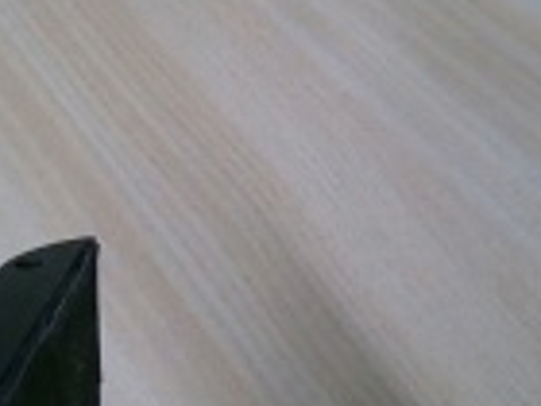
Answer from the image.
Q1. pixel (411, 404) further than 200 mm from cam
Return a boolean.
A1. false

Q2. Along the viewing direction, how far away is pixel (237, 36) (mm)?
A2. 188 mm

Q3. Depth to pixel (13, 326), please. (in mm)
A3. 75 mm

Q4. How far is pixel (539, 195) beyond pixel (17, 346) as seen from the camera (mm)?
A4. 93 mm

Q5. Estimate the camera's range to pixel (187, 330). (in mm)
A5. 163 mm

